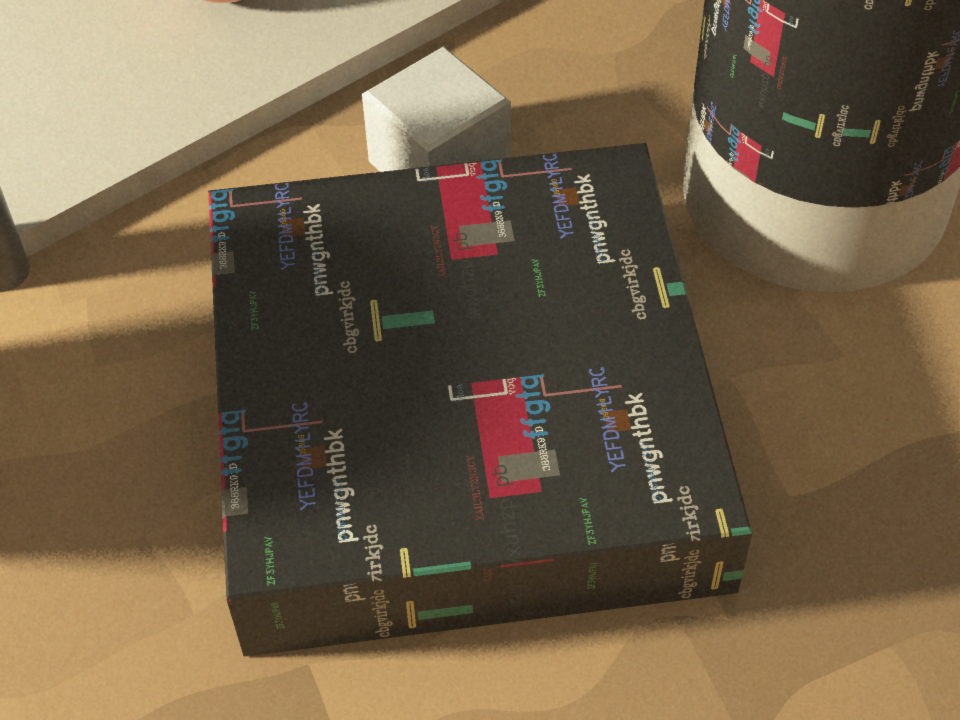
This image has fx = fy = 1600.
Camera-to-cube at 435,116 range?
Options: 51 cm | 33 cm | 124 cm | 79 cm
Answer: 51 cm
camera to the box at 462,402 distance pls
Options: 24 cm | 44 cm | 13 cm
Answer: 44 cm
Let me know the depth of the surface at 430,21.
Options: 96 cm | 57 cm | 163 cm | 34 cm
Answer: 57 cm
